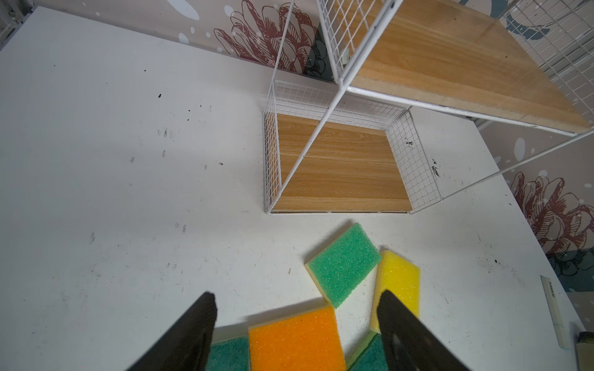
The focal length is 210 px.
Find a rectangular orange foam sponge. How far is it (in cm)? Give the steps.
Position in the image: (298, 343)
Edge pixels: (250, 357), (339, 337)
Size in pixels = √((339 − 250)² + (357 − 337)²) = 91 px
Physical size ≈ 11.4 cm
Depth = focal length × physical size ÷ size in pixels = 210 × 11.4 ÷ 91 = 26.3 cm
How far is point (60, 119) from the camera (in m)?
0.298
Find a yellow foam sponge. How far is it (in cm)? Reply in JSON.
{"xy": [399, 273], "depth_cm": 34.4}
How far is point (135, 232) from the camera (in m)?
0.269
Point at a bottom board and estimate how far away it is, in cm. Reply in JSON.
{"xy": [347, 174], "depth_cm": 40.7}
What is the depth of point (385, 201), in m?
0.409
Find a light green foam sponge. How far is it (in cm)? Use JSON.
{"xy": [345, 262], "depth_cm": 32.3}
